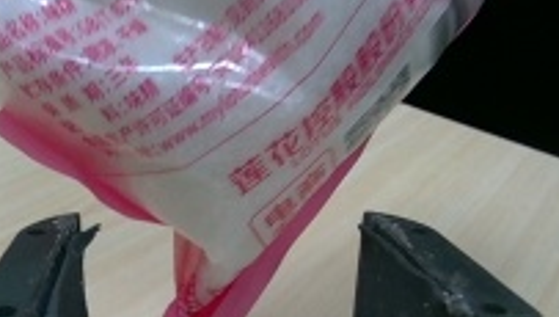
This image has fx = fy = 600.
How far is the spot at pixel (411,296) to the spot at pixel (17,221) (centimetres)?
About 17.8 cm
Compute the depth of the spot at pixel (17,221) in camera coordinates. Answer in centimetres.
About 22.0 cm
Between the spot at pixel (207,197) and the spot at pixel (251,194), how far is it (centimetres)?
About 0.9 cm
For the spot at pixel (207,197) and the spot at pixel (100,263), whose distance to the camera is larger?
The spot at pixel (100,263)
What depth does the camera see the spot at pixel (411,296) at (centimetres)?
About 8.9 cm
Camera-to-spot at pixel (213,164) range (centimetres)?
About 11.3 cm
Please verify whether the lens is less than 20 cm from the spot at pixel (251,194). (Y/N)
Y
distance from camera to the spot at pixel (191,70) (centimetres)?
About 10.7 cm
